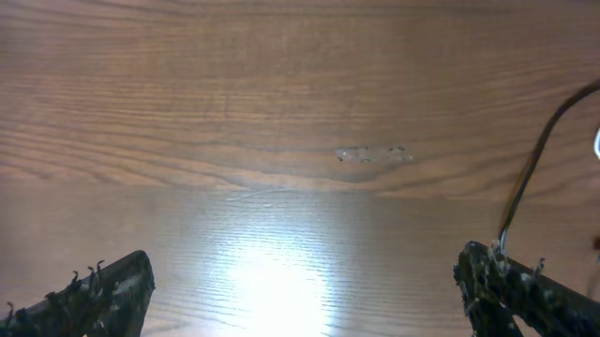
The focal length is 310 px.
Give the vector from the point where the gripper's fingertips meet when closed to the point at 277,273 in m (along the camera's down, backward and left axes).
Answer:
(0.092, -0.267, 0.024)

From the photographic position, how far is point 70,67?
1.233 feet

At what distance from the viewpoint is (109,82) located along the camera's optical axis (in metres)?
0.370

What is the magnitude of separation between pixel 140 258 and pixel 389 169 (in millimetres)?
283

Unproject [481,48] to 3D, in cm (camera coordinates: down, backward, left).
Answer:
(-12.1, -30.5, -18.6)

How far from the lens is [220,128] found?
0.355 meters

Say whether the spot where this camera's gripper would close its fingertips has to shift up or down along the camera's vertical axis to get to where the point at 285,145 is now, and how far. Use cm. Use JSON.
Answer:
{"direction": "up", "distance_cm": 5.9}

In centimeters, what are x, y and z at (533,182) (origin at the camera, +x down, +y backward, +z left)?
(1.5, -31.0, -24.4)

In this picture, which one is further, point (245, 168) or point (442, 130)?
point (245, 168)

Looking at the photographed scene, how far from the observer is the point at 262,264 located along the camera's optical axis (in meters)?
0.363

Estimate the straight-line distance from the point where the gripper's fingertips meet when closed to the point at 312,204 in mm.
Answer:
253

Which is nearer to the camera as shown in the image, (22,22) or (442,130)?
(442,130)

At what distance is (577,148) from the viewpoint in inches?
11.85

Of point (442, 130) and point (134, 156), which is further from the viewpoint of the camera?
point (134, 156)

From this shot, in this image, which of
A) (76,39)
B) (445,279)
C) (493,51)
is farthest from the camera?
(76,39)

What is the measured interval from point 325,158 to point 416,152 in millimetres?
97

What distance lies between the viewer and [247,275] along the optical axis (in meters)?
0.368

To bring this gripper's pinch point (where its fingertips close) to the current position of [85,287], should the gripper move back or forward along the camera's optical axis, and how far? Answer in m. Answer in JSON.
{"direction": "back", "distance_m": 0.025}

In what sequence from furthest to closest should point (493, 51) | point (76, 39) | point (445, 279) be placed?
point (76, 39), point (445, 279), point (493, 51)

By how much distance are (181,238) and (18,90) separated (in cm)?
28.8

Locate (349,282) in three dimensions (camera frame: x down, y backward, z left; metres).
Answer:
(0.133, -0.350, -0.060)

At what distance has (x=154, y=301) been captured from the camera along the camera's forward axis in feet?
1.282

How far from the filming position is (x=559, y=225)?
0.310 m

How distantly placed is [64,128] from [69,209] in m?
0.105

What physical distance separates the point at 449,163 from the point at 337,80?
0.486 ft

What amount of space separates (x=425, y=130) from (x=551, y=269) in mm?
196

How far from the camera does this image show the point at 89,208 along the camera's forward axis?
392 millimetres
